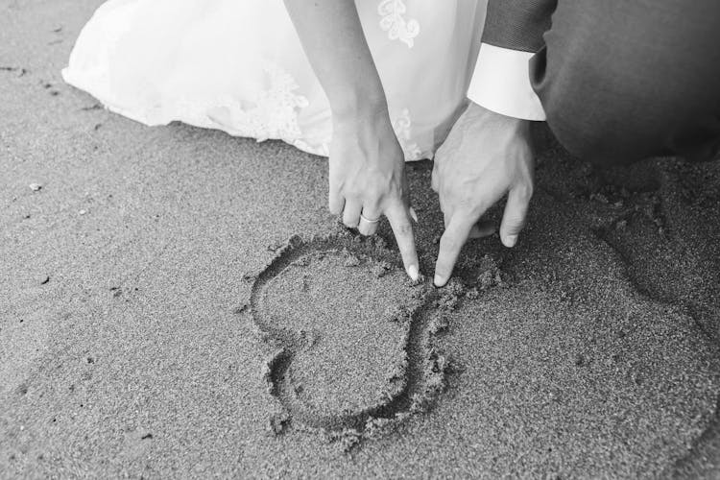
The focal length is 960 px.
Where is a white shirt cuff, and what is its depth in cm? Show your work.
Position in the image: (505, 84)
Edges: (480, 45), (533, 119)
Size in the image = √((533 - 480)² + (119 - 45)²) = 91 px
Actual size ≈ 9.2 cm
Depth = focal length · actual size / size in the image = 960 · 9.2 / 91 = 97.1 cm
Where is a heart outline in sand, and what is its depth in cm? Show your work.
Position in the image: (301, 342)
Edges: (271, 261), (424, 411)
Size in the image = √((424 - 271)² + (411 - 261)²) = 214 px
Actual size ≈ 21.6 cm
Depth = focal length · actual size / size in the image = 960 · 21.6 / 214 = 96.9 cm
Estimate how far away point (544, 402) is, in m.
0.917
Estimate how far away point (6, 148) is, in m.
1.255
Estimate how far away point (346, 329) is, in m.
0.997
